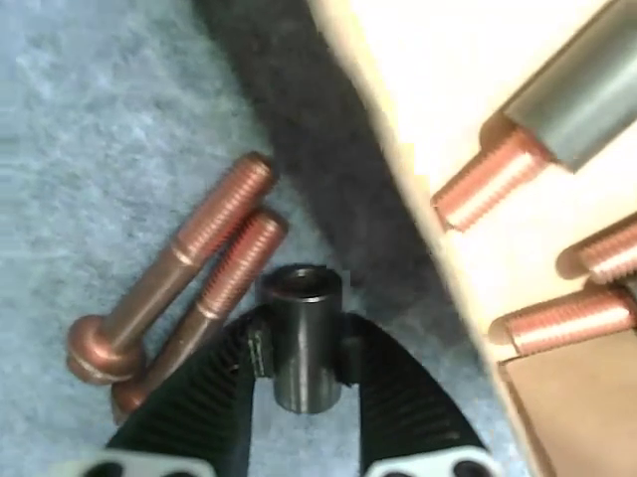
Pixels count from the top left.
Depth check: which is nearer the camera, the spot at pixel [394, 439] or the spot at pixel [517, 245]?
spot at pixel [394, 439]
dist the sleeve located at [301, 298] to the spot at pixel [268, 318]? [inches] Just the number.
0.6
If you stretched a string from the spot at pixel [394, 439] straight to the spot at pixel [433, 169], how long would it be? [inches] Just the number.
2.1
Camera-to-sleeve located at [301, 298] range? [inches] Just the number.
3.9
Q: distance between the spot at pixel [517, 245] and the spot at pixel [106, 107]? [inches] Just the number.
3.8
